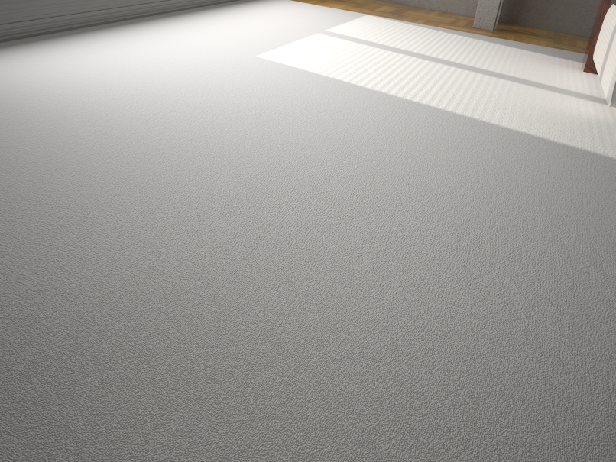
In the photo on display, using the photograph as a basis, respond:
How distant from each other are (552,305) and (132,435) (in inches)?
44.8

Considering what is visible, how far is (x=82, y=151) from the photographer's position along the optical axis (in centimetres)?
230

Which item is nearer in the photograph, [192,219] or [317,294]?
[317,294]

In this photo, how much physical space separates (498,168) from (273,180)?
100cm

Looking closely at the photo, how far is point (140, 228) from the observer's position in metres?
1.85

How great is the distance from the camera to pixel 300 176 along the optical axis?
7.77ft

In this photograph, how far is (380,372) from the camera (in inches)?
56.2

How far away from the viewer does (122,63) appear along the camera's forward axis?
346 centimetres

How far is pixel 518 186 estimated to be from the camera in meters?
2.59

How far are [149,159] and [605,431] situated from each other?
162cm

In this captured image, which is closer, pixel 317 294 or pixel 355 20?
pixel 317 294

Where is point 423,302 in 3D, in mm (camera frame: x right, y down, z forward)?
(289, 179, 1707)

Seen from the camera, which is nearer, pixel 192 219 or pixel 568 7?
pixel 192 219

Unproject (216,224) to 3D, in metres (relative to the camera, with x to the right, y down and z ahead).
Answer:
(-0.26, -0.02, 1.94)

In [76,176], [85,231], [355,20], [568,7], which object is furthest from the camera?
[568,7]

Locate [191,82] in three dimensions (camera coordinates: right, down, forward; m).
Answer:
(-0.58, -0.74, 3.32)

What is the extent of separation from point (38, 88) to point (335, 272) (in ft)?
5.94

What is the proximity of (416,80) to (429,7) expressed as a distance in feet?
13.0

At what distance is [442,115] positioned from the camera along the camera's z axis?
11.1ft

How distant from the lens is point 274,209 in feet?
6.85

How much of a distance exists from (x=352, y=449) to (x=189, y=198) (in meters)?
1.08

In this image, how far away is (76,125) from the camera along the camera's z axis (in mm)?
2524

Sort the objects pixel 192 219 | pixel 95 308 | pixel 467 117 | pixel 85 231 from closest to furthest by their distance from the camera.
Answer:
pixel 95 308 → pixel 85 231 → pixel 192 219 → pixel 467 117
